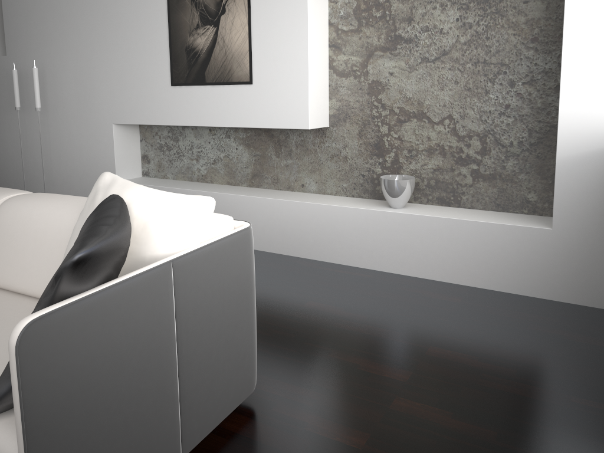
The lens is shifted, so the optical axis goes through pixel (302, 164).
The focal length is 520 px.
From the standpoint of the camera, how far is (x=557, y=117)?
2889 millimetres

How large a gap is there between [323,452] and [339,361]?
55cm

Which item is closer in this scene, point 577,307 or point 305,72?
point 577,307

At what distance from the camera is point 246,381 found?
5.91 ft

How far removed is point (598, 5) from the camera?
97.9 inches

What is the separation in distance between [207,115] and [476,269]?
209 cm

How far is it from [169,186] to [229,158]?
0.52 m

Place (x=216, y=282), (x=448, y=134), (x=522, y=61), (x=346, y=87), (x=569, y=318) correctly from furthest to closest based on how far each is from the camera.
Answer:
(x=346, y=87) → (x=448, y=134) → (x=522, y=61) → (x=569, y=318) → (x=216, y=282)

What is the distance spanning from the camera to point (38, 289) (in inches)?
74.4

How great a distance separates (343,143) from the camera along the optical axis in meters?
3.56

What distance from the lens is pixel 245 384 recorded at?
5.89ft

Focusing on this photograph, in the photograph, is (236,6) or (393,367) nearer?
(393,367)

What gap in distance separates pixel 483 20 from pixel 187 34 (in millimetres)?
2031

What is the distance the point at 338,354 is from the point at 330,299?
0.60m

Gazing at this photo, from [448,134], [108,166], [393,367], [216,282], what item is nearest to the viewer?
[216,282]

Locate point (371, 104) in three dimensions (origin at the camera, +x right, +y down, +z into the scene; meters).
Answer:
(0.46, -0.39, 3.43)

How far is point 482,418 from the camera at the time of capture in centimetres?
178

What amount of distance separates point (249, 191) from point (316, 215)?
66cm

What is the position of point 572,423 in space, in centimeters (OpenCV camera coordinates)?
(91, 87, 174)

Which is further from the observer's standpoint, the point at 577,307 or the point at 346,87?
the point at 346,87

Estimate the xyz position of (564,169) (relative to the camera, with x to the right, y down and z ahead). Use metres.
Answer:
(1.34, 0.03, 2.65)

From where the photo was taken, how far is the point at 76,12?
170 inches

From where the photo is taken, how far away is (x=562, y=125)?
263cm
